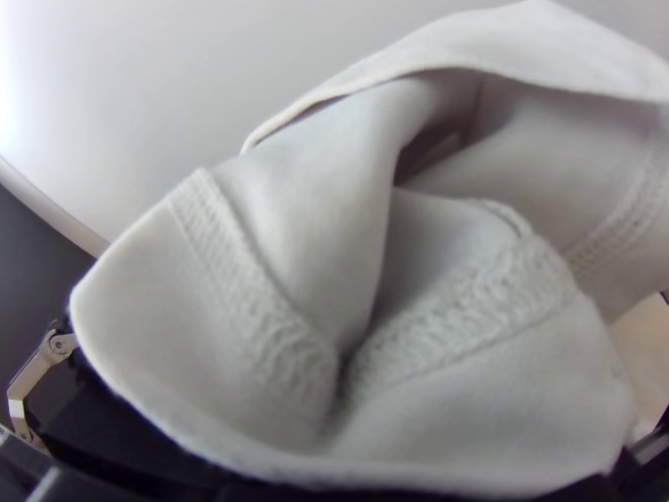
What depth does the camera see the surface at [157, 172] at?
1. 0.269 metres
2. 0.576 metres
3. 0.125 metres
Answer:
2. 0.576 metres
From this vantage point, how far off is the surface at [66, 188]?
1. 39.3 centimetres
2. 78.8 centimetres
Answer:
2. 78.8 centimetres
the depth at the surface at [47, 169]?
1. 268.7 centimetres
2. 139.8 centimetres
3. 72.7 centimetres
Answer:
3. 72.7 centimetres
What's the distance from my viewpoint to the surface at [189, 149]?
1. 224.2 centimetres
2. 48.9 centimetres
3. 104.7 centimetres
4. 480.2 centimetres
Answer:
2. 48.9 centimetres
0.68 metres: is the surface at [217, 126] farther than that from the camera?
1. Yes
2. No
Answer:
2. No
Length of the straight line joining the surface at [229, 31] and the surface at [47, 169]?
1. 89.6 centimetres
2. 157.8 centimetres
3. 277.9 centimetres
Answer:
1. 89.6 centimetres
